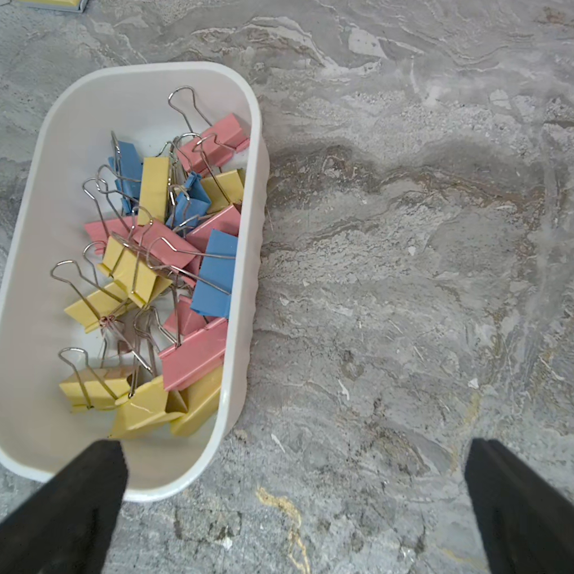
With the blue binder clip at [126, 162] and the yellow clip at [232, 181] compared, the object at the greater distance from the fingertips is the blue binder clip.
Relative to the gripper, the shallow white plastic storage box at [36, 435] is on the left.
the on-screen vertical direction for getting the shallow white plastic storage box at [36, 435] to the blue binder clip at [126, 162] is up
